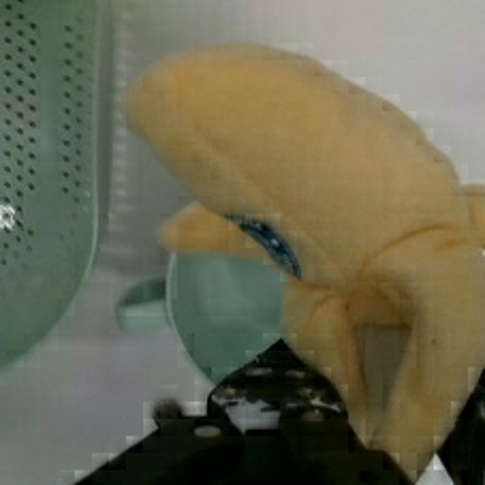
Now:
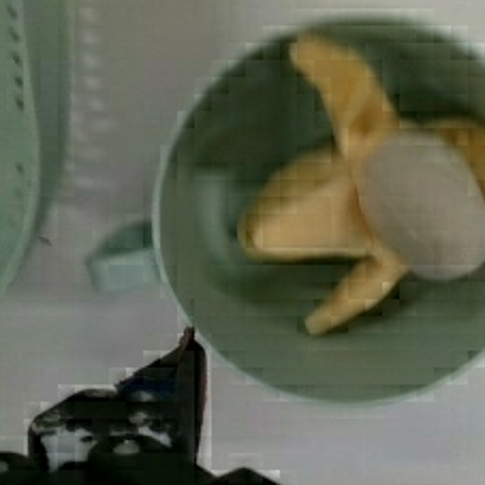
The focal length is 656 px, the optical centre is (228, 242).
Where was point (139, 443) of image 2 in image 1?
on the gripper
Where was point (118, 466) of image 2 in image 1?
on the gripper
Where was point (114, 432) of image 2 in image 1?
on the gripper
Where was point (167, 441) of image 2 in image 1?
on the gripper
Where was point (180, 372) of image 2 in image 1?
on the gripper
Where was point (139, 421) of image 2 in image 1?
on the gripper
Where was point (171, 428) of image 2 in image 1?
on the gripper
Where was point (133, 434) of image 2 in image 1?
on the gripper
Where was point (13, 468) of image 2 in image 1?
on the gripper
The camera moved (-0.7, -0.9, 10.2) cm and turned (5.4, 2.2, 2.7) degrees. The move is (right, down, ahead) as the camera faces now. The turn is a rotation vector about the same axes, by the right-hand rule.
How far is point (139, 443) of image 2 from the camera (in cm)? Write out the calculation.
In image 1: it moves with the camera, so can't triangulate
Depth by eye ~ 10.2 cm
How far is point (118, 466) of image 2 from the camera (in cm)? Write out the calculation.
In image 1: it moves with the camera, so can't triangulate
Depth by eye ~ 9.6 cm
